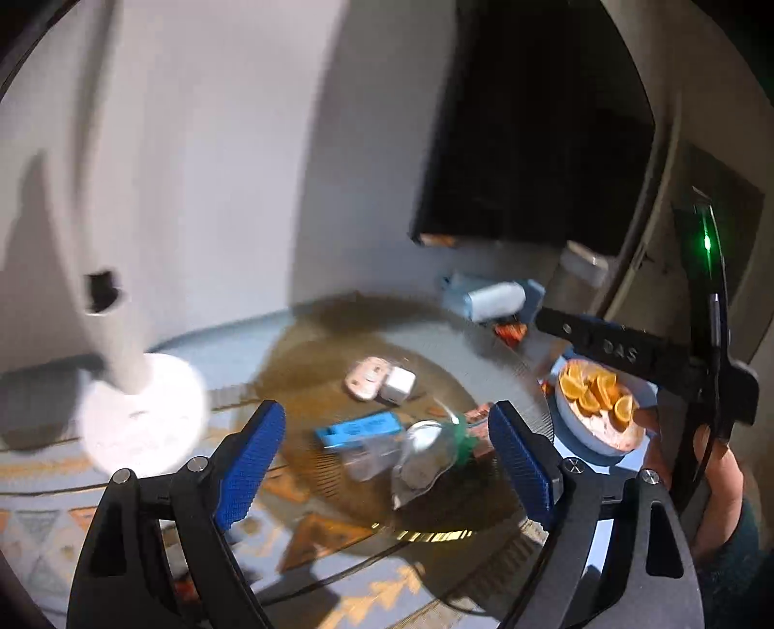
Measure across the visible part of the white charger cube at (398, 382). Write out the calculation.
True size ≈ 4.1 cm
Edge pixels: (388, 403), (406, 370)
Size in the image = √((406 − 388)² + (403 − 370)²) = 38 px
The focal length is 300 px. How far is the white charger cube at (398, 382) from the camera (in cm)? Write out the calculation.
Depth = focal length × true size ÷ size in the image = 300 × 4.1 ÷ 38 = 32.4 cm
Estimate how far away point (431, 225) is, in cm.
28.6
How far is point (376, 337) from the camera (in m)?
0.356
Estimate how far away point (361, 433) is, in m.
0.256
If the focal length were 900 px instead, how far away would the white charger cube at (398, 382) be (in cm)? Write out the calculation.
Depth = focal length × true size ÷ size in the image = 900 × 4.1 ÷ 38 = 97.1 cm
